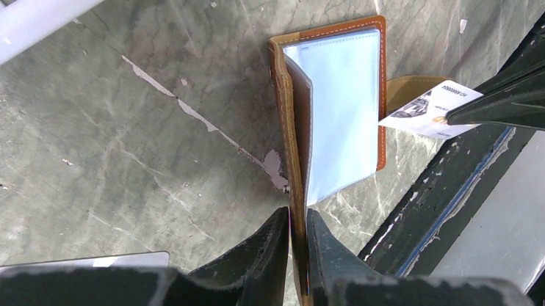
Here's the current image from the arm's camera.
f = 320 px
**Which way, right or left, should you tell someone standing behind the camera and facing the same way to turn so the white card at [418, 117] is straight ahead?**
right

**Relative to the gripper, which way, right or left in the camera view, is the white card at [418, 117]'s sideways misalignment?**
right

